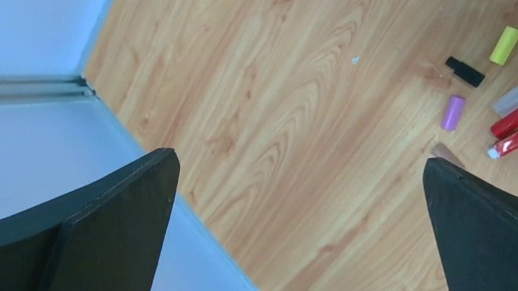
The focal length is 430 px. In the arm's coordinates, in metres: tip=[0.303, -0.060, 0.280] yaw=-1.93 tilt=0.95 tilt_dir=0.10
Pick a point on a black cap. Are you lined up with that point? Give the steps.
Black cap: at (464, 71)
Spot straight below the gripper: (461, 117)
Offset right in the picture ≈ 0.002 m
Offset up in the picture ≈ 0.039 m
Picture right, in the arm's axes = (cos(yaw), sin(yaw)) = (cos(-1.93), sin(-1.93)) = (-0.352, -0.936)
Picture up, in the arm's axes = (-sin(yaw), cos(yaw)) = (0.936, -0.352)
Move = offset right × picture right + offset up × picture up = 0.002 × (-0.352, -0.936) + 0.039 × (0.936, -0.352) = (0.036, -0.016) m
New position = tip + move = (0.303, -0.060) + (0.036, -0.016) = (0.339, -0.076) m
Length of the move = √(0.036² + (-0.016)²) = 0.039 m
Lined up (within 0.02 m)? 0.039 ≥ 0.02, so no
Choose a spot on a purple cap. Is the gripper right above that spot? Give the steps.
Purple cap: at (453, 112)
Spot straight below the gripper: (461, 117)
Offset right in the picture ≈ -0.006 m
Offset up in the picture ≈ 0.003 m
Picture right, in the arm's axes = (cos(yaw), sin(yaw)) = (cos(-1.93), sin(-1.93)) = (-0.352, -0.936)
Picture up, in the arm's axes = (-sin(yaw), cos(yaw)) = (0.936, -0.352)
Move = offset right × picture right + offset up × picture up = -0.006 × (-0.352, -0.936) + 0.003 × (0.936, -0.352) = (0.005, 0.005) m
New position = tip + move = (0.303, -0.060) + (0.005, 0.005) = (0.308, -0.055) m
Length of the move = √(0.005² + 0.005²) = 0.007 m
Lined up (within 0.02 m)? 0.007 < 0.02, so yes
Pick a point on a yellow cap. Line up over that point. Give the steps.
Yellow cap: at (505, 45)
Spot straight below the gripper: (461, 117)
Offset right in the picture ≈ 0.033 m
Offset up in the picture ≈ 0.060 m
Picture right, in the arm's axes = (cos(yaw), sin(yaw)) = (cos(-1.93), sin(-1.93)) = (-0.352, -0.936)
Picture up, in the arm's axes = (-sin(yaw), cos(yaw)) = (0.936, -0.352)
Move = offset right × picture right + offset up × picture up = 0.033 × (-0.352, -0.936) + 0.060 × (0.936, -0.352) = (0.045, -0.052) m
New position = tip + move = (0.303, -0.060) + (0.045, -0.052) = (0.348, -0.112) m
Length of the move = √(0.045² + (-0.052)²) = 0.069 m
Lined up before the move (within 0.02 m)? 0.069 ≥ 0.02, so no
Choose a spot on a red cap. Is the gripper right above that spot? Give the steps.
Red cap: at (510, 121)
Spot straight below the gripper: (461, 117)
Offset right in the picture ≈ 0.039 m
Offset up in the picture ≈ -0.001 m
Picture right, in the arm's axes = (cos(yaw), sin(yaw)) = (cos(-1.93), sin(-1.93)) = (-0.352, -0.936)
Picture up, in the arm's axes = (-sin(yaw), cos(yaw)) = (0.936, -0.352)
Move = offset right × picture right + offset up × picture up = 0.039 × (-0.352, -0.936) + (-0.001) × (0.936, -0.352) = (-0.015, -0.036) m
New position = tip + move = (0.303, -0.060) + (-0.015, -0.036) = (0.288, -0.096) m
Length of the move = √((-0.015)² + (-0.036)²) = 0.039 m
Lined up (within 0.02 m)? 0.039 ≥ 0.02, so no
